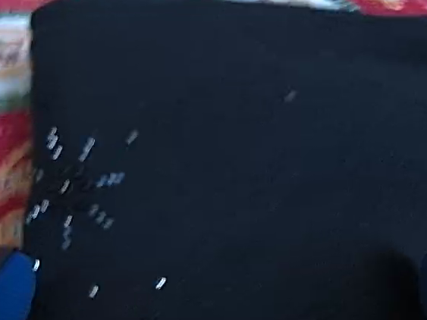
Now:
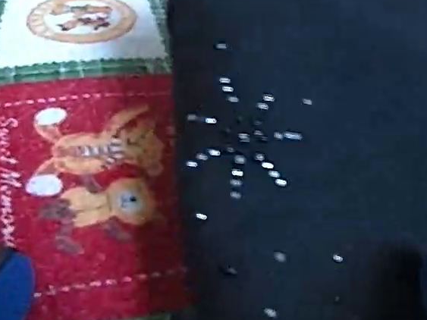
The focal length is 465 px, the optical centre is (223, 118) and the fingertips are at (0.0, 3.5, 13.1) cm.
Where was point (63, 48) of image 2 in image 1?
out of view
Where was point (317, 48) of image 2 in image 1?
[151, 81]
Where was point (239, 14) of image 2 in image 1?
[73, 59]
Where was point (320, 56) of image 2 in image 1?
[154, 90]
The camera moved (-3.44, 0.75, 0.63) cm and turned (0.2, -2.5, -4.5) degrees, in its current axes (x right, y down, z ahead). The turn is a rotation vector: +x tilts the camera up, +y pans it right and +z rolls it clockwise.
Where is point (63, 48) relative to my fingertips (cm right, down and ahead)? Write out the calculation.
Match in image 1: out of view, so can't triangulate
Estimated depth ≈ 18.5 cm
Right of the camera ≈ -6.7 cm
Down from the camera ≈ -2.9 cm
Offset = (right, down, depth) - fingertips = (-6.7, -2.9, 18.5) - (0.0, 3.5, 13.1) = (-6.7, -6.4, 5.4) cm
Between the fingers? no
